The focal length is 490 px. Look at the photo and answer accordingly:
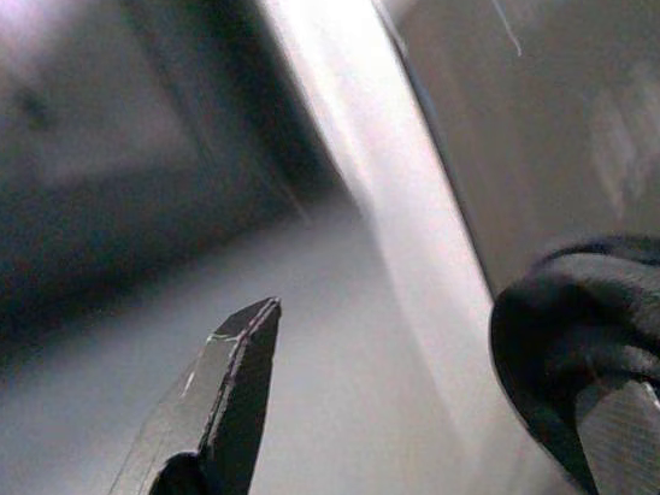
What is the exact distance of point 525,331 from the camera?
10.7cm

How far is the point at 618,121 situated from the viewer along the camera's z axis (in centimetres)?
24.1

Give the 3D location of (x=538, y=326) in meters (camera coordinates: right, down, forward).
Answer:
(0.045, 0.017, 0.104)

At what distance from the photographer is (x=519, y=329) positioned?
10.9 centimetres

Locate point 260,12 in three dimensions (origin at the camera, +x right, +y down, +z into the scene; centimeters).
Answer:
(-6.1, -20.7, 43.5)

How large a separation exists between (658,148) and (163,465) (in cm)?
26.9

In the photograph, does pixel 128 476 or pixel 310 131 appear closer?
pixel 128 476

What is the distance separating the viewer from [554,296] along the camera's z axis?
10.2cm

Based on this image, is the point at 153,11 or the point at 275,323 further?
the point at 153,11

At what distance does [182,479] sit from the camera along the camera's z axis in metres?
0.07

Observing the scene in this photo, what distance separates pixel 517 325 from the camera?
110mm

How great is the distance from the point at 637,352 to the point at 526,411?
3.8 cm

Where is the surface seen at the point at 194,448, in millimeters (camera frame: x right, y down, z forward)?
(-18, 28, 68)

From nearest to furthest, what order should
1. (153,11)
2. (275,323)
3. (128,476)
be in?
1. (128,476)
2. (275,323)
3. (153,11)

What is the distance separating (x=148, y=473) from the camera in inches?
2.58

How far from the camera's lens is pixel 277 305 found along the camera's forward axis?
0.10 m

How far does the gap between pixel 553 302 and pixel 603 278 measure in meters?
0.01

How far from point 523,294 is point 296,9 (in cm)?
40.2

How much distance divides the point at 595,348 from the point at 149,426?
7.8cm

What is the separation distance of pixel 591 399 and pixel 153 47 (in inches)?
15.95

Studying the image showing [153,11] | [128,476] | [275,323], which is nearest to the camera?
[128,476]

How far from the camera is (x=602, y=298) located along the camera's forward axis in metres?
0.09

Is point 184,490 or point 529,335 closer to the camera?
point 184,490
